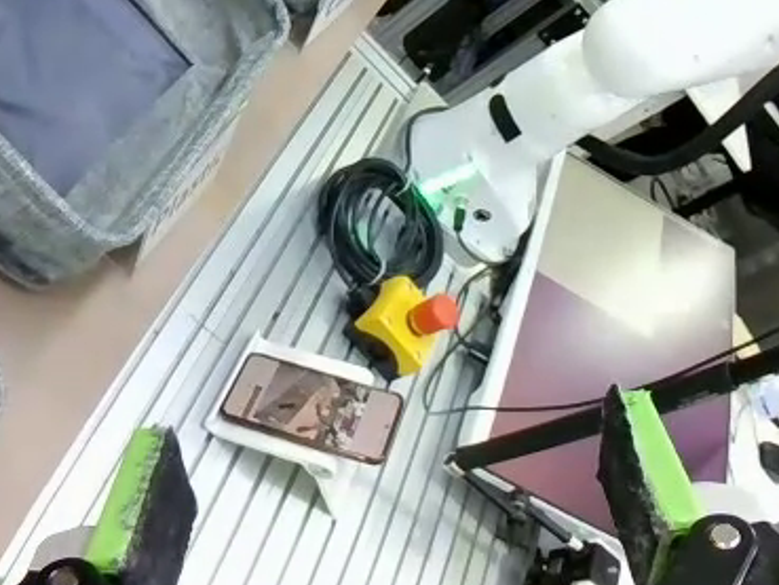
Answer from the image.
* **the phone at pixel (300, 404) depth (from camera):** 64.5 cm
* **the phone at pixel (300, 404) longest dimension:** 14.7 cm
